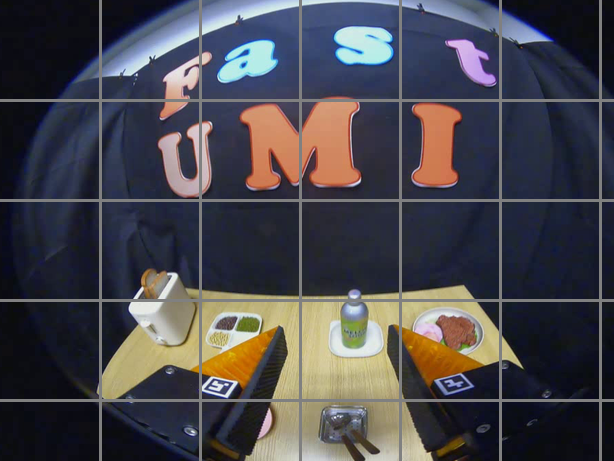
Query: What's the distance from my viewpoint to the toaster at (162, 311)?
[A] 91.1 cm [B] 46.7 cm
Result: B
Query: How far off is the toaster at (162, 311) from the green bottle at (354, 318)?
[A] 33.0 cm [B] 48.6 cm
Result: B
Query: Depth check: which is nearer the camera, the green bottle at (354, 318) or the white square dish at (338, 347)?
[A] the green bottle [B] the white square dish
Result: A
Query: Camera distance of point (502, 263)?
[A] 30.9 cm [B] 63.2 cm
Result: B
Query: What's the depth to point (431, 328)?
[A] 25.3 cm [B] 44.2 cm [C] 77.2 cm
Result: B
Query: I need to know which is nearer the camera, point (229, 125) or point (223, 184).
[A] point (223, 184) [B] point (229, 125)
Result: B
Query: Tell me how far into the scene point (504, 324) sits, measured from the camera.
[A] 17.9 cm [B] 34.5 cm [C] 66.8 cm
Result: C
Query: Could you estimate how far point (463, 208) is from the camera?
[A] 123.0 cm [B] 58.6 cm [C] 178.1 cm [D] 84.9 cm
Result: B
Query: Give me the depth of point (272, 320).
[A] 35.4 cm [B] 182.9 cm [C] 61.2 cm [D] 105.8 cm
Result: C
